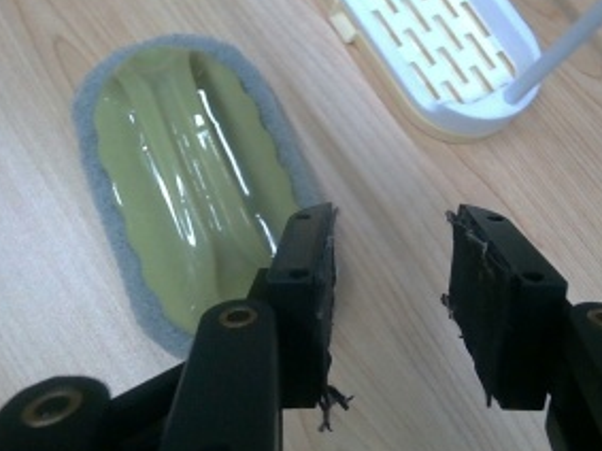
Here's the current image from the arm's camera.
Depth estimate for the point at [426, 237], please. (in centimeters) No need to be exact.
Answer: 21 centimeters.
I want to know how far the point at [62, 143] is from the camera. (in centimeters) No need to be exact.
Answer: 21 centimeters.
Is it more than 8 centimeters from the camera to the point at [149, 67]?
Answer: Yes.
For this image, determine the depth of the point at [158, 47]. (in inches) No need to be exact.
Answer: 7 inches.
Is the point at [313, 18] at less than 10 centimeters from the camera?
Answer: No.
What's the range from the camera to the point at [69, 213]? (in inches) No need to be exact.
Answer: 8 inches.
